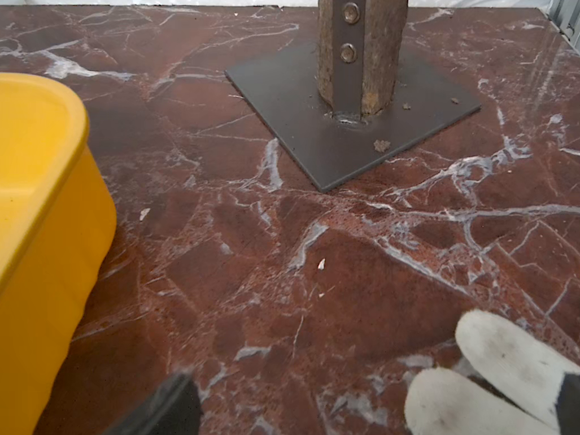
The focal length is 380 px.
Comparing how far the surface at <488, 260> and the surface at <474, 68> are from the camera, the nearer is the surface at <488, 260>.
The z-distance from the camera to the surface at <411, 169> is 9 inches.
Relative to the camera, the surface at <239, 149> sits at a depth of 10 inches.
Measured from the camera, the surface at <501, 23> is 13 inches away.
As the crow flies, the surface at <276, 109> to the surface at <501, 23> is 10 inches.
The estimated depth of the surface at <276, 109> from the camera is 11 inches.
